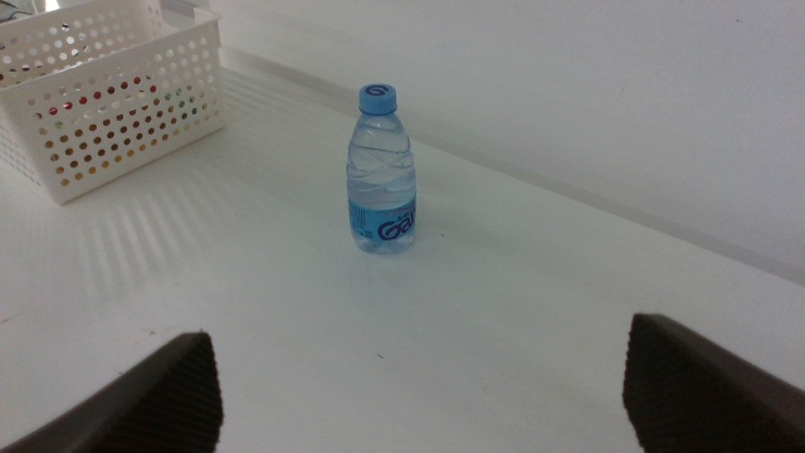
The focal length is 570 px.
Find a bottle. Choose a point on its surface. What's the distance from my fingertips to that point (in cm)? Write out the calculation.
Where the fingertips would meet: at (428, 382), depth ≈ 11.9 cm
Bottle: at (381, 176), depth ≈ 51.1 cm
Ahead = object depth - fingertip depth = 51.1 - 11.9 = 39.2 cm
Right of the fingertips ≈ -1.8 cm
Down from the fingertips ≈ -8.0 cm
Distance = √(ahead² + right² + down²) = √(39.2² + (-1.8)² + (-8.0)²) = 40.0 cm
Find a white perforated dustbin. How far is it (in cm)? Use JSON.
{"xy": [113, 102], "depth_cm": 62.6}
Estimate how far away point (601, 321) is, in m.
0.505
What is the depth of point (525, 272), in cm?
55.2
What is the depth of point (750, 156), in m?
0.556
